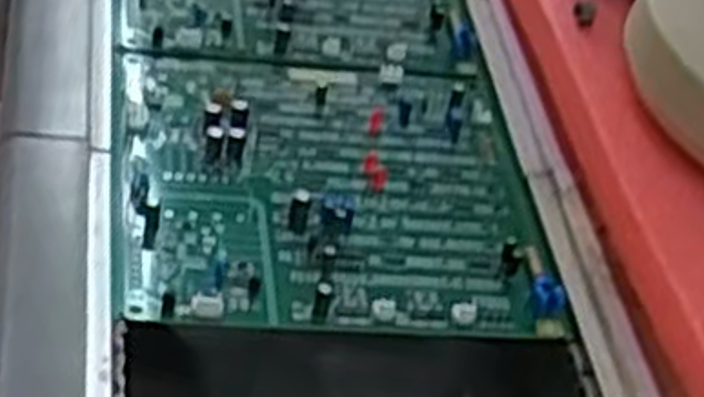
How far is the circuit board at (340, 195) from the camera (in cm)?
56.9
